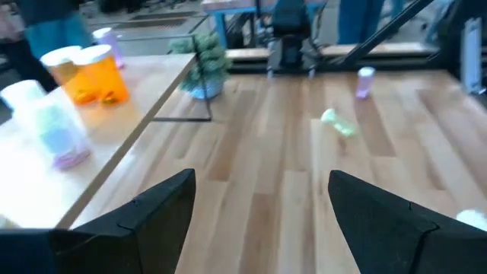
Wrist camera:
### How far are you from the white cap @ (x=56, y=57)? Measure from the fingertips. Tell me briefly.
From the fingertips, the distance to the white cap @ (x=56, y=57) comes to 332 millimetres.

